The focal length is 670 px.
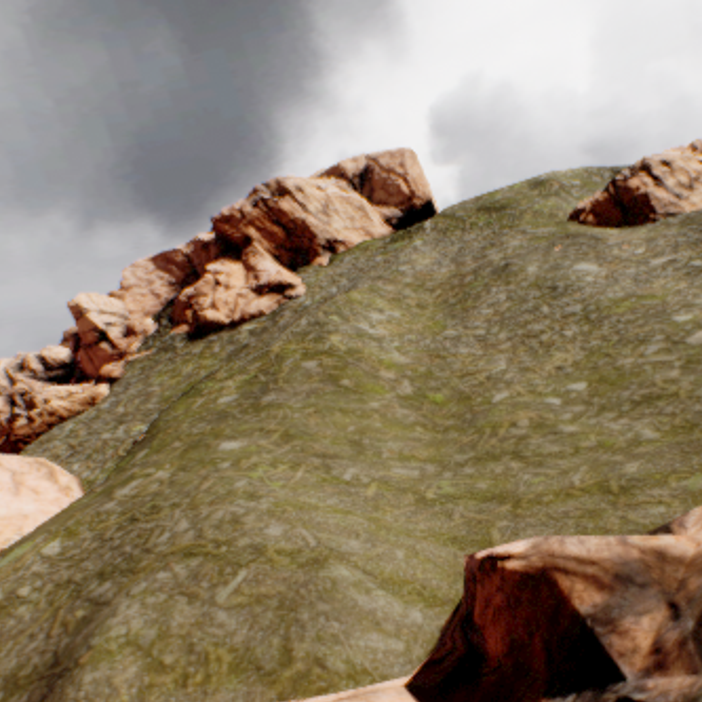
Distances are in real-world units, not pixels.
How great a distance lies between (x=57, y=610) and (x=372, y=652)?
10.4m

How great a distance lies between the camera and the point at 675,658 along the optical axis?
303 inches

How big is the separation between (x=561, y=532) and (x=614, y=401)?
983cm

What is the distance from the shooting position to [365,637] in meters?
13.7

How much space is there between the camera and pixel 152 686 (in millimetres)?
13831

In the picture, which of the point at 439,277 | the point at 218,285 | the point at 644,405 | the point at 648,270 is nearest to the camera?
the point at 644,405

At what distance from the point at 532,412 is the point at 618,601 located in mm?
18327

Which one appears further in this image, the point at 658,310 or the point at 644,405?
the point at 658,310

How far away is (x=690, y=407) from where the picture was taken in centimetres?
2197

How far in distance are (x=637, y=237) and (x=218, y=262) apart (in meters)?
46.0

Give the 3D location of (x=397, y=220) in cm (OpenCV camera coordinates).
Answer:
(600, -1477, 8311)

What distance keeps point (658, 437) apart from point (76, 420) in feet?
175

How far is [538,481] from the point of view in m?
20.8

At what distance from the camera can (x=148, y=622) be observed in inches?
620

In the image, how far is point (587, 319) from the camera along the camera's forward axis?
35459 mm

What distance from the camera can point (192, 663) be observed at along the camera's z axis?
14.2 metres

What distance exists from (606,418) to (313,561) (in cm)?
1319

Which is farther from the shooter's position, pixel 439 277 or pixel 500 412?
pixel 439 277

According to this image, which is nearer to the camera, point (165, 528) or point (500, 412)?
point (165, 528)

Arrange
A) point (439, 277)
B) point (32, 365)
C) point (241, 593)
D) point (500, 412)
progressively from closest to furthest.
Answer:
point (241, 593) < point (500, 412) < point (439, 277) < point (32, 365)

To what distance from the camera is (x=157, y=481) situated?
25765 millimetres

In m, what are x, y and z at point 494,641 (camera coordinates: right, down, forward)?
(2.42, 4.95, 10.65)

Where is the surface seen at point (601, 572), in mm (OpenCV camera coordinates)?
(3935, 3454, 9749)
